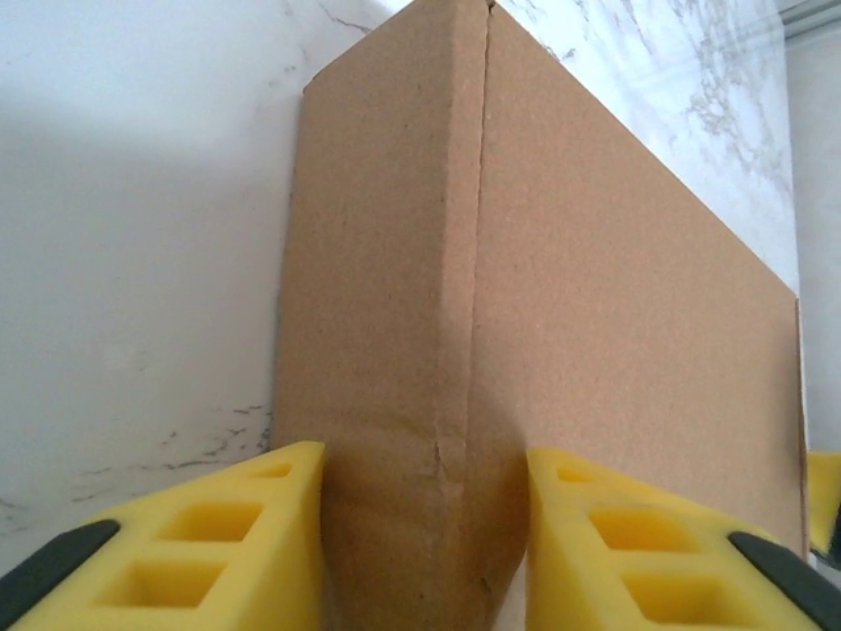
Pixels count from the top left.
> In this picture, the box at (618, 303) is left of the gripper or right?
Pretty sure it's right.
> How far should the end effector advance along its axis to be level with the box at (618, 303)?
Around 1.4 inches forward.
> Along the gripper frame's vertical axis, how far is the box at (618, 303) from where the gripper points?
Estimate: 0.7 inches up.
